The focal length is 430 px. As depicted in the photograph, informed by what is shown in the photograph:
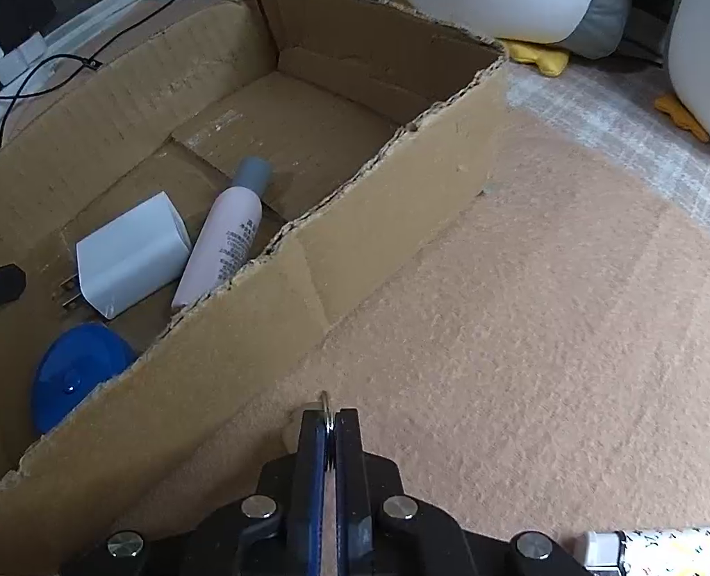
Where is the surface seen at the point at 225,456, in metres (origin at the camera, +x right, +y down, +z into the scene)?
(-0.043, 0.056, 0.130)

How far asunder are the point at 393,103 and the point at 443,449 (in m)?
0.153

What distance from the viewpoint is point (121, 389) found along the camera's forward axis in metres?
0.080

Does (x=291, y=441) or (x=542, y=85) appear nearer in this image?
(x=291, y=441)

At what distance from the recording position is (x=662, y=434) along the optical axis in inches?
4.52

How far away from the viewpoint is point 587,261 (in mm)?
153

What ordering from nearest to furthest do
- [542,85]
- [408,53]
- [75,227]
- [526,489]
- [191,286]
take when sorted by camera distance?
[526,489]
[191,286]
[408,53]
[75,227]
[542,85]

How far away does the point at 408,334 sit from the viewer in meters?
0.146

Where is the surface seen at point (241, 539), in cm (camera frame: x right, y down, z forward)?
(-2.0, 4.5, 6.5)

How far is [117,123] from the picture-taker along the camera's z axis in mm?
190

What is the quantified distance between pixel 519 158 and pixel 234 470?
177 mm

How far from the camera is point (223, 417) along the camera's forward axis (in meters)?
0.126

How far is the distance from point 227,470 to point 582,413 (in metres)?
0.120

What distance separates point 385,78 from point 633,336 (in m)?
0.154

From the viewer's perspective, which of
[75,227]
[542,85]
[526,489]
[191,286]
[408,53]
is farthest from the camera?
[542,85]

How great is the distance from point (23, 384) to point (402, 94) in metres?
0.219

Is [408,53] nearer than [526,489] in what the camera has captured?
No

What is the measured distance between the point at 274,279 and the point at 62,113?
168 mm

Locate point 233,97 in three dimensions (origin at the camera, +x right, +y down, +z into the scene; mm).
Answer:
(-69, -112, 225)

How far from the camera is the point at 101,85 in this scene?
172mm

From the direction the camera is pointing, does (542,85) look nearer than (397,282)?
No

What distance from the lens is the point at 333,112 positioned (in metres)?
0.205

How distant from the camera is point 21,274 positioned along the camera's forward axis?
6.74 inches
